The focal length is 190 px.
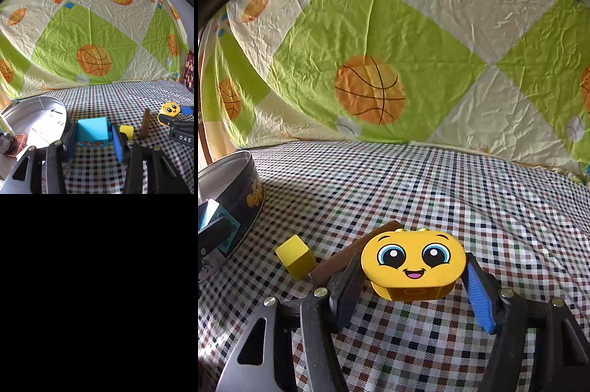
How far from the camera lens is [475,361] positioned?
85 mm

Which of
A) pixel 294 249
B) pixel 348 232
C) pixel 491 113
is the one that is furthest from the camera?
pixel 491 113

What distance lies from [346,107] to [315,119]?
0.337ft

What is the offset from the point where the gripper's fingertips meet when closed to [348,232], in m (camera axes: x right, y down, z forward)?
(-0.065, -0.005, 0.075)

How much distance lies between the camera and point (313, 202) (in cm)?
24.6

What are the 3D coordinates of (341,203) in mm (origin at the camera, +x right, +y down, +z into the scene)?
(-72, 9, 244)

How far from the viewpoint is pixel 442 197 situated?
9.80 inches

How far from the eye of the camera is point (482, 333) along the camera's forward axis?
0.342 ft

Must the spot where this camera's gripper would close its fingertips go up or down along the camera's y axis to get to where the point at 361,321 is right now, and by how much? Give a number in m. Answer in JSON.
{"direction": "down", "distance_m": 0.052}

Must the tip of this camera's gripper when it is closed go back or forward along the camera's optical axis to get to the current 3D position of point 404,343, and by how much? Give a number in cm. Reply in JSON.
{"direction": "back", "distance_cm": 2.1}

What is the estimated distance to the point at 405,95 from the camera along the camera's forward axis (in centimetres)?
33.2

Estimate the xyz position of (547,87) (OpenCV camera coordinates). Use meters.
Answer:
(0.309, -0.239, 0.235)

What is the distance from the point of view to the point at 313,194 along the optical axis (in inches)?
10.28

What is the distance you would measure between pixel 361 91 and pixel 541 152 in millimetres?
422

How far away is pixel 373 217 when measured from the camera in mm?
221

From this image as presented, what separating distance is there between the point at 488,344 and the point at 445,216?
0.154 metres

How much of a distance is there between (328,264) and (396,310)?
0.067 metres

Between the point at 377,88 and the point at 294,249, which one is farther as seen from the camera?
the point at 377,88

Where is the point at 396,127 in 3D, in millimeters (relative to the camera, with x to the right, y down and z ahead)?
(3, -150, 384)

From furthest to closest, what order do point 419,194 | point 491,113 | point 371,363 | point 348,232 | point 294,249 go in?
point 491,113 → point 419,194 → point 348,232 → point 294,249 → point 371,363

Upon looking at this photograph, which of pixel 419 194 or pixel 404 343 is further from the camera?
pixel 419 194

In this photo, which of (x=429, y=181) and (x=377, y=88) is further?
(x=377, y=88)

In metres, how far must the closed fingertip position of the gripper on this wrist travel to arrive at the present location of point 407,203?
0.122

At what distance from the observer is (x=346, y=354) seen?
96 millimetres

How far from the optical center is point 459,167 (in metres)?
0.329

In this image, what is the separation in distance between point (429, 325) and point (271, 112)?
23.21 inches

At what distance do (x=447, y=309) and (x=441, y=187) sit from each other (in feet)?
0.604
